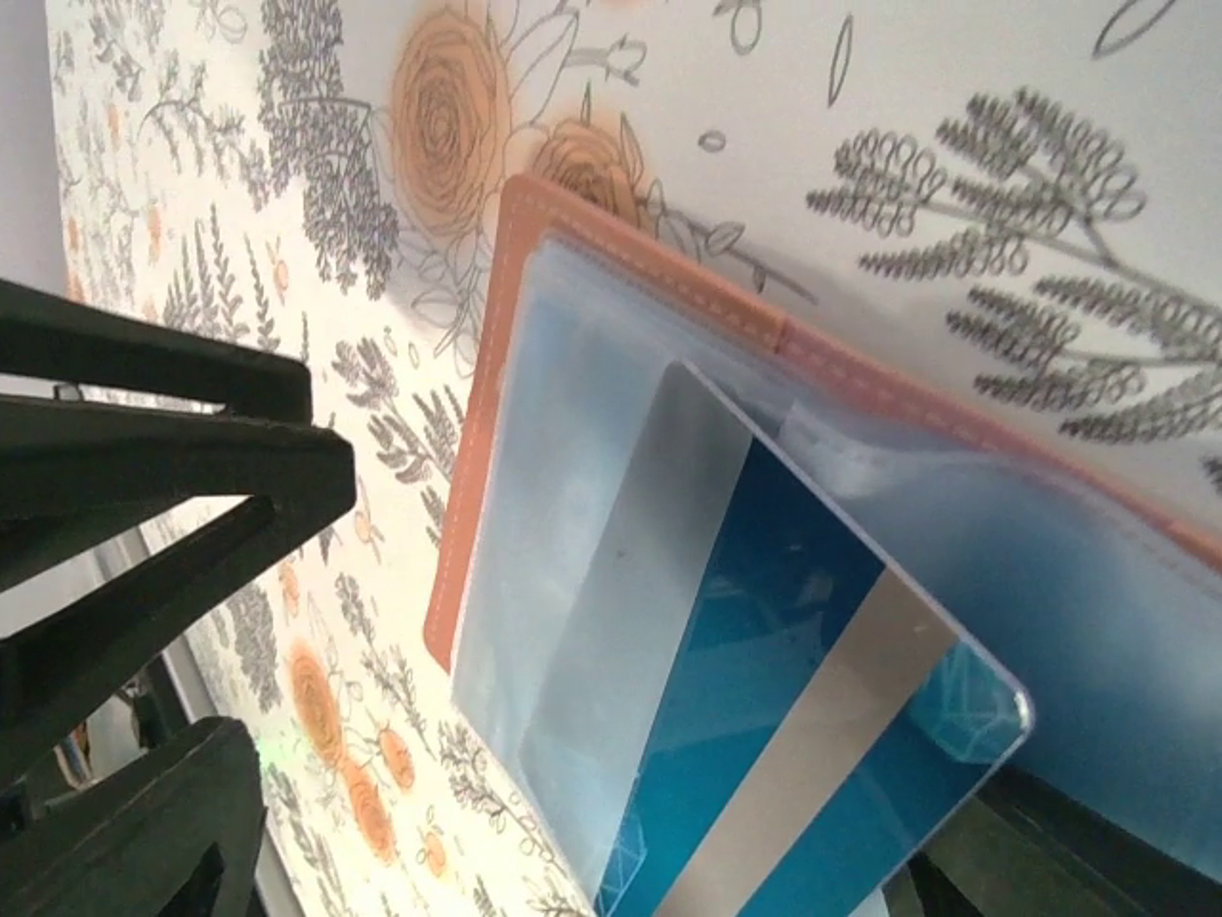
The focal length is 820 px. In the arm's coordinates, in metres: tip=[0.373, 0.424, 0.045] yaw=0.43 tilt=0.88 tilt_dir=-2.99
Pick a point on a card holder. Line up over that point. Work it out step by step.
Card holder: at (1146, 631)
Spot straight below the gripper: (675, 708)
Gap right in the image ≈ 0.045 m
Gap up in the image ≈ 0.022 m
Image right, in the arm's axes = (cos(yaw), sin(yaw)) = (cos(0.43), sin(0.43)) = (0.909, 0.417)
Image up, in the arm's axes = (-sin(yaw), cos(yaw)) = (-0.417, 0.909)
Move = gap right × image right + gap up × image up = 0.045 × (0.909, 0.417) + 0.022 × (-0.417, 0.909) = (0.032, 0.039) m
Target = tip + move = (0.373, 0.424) + (0.032, 0.039) = (0.405, 0.463) m
Distance to move = √(0.032² + 0.039²) = 0.050 m
Lined up to begin with (within 0.02 m)? 0.050 ≥ 0.02, so no
